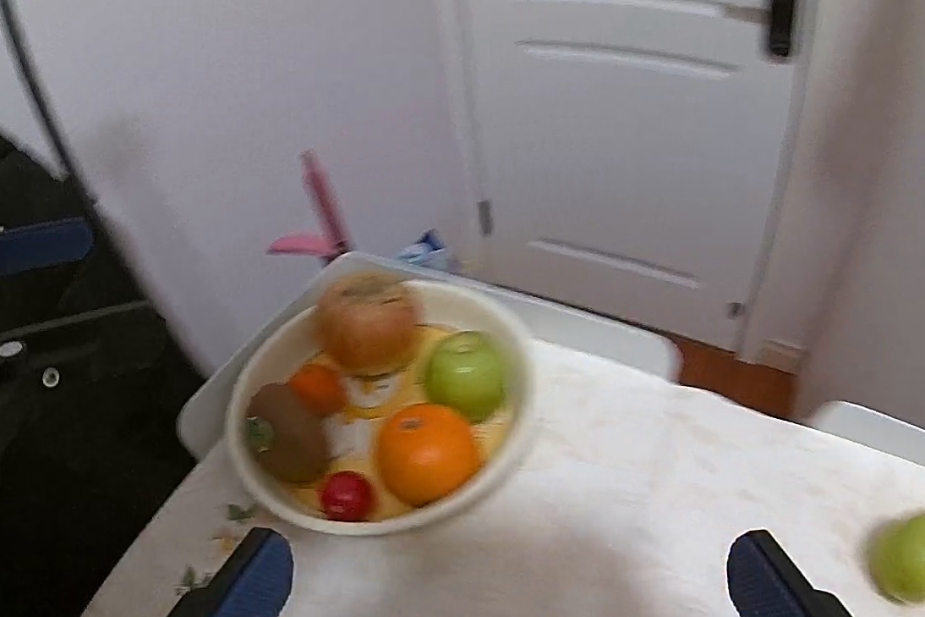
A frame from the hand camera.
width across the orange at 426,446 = 5.2 cm
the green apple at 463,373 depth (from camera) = 28.9 cm
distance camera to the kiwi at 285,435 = 27.3 cm
